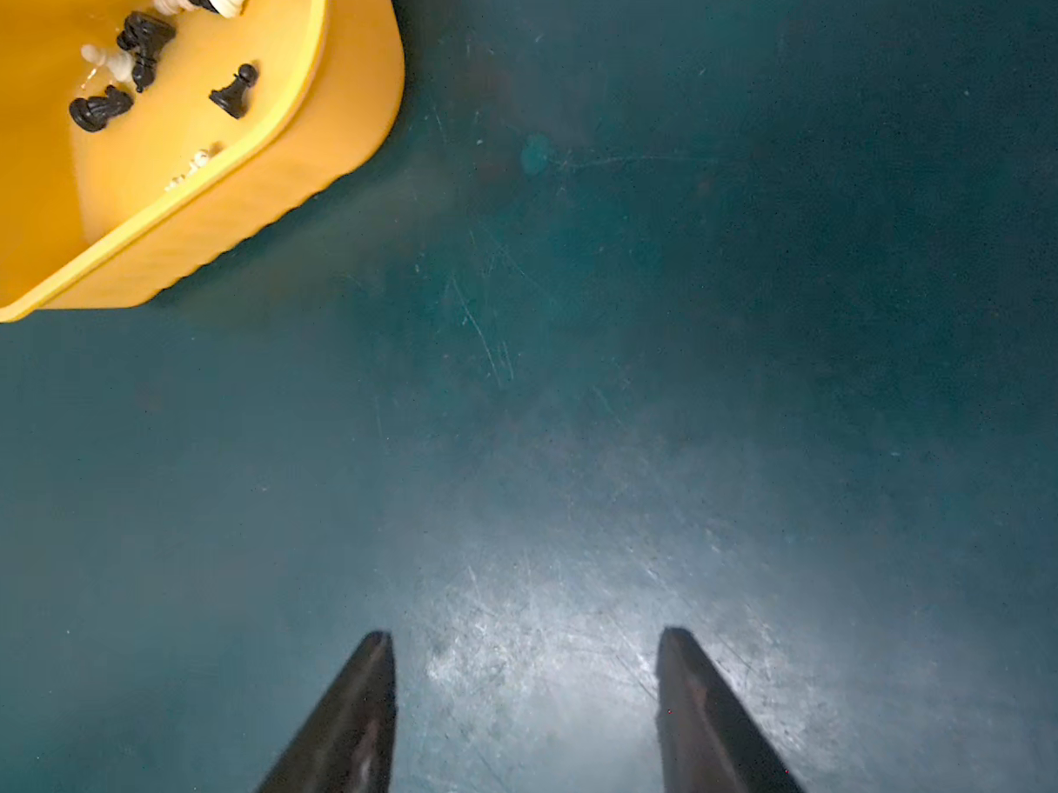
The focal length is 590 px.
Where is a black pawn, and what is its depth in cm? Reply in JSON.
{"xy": [93, 109], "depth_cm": 32.8}
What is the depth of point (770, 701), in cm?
19.0
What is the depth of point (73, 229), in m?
0.33
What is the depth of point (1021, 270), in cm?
16.9
